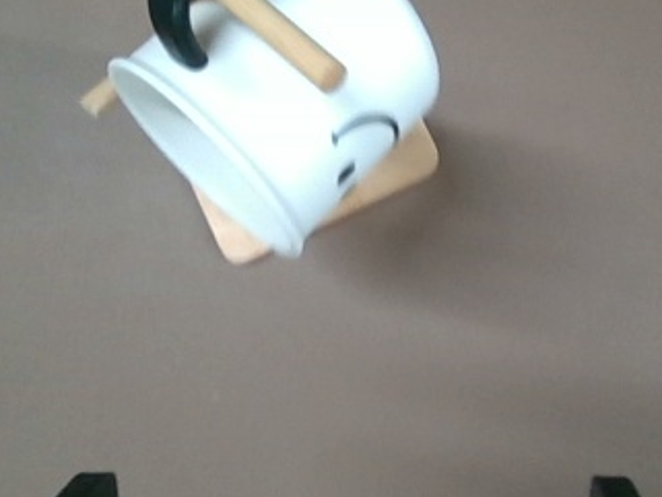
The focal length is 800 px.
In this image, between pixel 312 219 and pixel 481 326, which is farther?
pixel 481 326

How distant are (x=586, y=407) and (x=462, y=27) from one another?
276mm

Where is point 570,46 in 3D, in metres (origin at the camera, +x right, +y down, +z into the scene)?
(0.168, -0.142, 0.544)

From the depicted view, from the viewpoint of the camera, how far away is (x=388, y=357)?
546mm

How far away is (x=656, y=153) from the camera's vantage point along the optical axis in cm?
53.3

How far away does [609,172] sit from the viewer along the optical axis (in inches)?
21.12

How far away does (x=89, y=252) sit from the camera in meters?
0.57

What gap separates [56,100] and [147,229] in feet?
0.38

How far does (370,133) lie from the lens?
0.927ft

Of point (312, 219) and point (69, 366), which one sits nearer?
point (312, 219)

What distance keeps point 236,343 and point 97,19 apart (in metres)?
0.25

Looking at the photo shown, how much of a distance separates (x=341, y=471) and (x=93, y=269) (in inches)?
8.66

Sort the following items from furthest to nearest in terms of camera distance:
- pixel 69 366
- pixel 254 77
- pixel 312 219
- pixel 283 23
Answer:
pixel 69 366
pixel 312 219
pixel 254 77
pixel 283 23

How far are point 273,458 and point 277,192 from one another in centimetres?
32.3

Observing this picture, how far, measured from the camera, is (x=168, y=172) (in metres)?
0.57

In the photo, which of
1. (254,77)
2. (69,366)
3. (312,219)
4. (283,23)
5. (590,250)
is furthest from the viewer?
(69,366)

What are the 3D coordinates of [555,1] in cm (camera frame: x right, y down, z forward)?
(15.9, -17.5, 54.6)

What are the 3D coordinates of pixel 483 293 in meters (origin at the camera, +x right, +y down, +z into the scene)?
(0.105, 0.031, 0.542)

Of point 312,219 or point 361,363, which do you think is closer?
point 312,219

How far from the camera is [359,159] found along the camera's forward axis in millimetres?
288

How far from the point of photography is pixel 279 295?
1.826 feet

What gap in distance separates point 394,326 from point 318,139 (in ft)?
0.96

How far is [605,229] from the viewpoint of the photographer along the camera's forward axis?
53.5 centimetres
